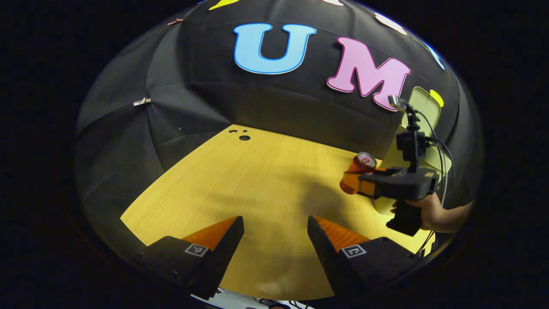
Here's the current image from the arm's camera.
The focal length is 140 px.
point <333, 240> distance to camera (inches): 3.7
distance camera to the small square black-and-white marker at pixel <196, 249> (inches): 2.6
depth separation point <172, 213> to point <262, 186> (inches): 6.0
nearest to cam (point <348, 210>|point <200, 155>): point <348, 210>
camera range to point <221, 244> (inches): 3.5
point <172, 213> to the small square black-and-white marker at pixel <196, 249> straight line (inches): 11.6
